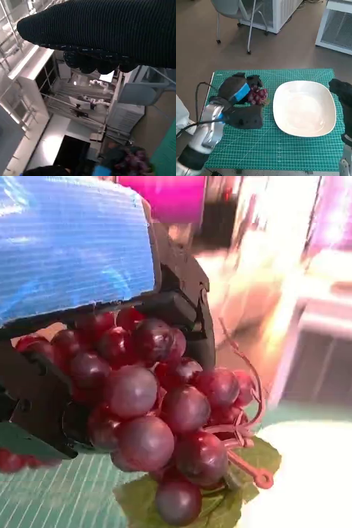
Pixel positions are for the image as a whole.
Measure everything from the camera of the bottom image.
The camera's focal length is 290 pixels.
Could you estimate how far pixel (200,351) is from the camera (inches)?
5.7
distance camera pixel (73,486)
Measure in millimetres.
250
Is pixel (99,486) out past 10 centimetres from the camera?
yes
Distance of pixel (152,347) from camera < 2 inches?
no
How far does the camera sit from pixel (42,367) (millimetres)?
84
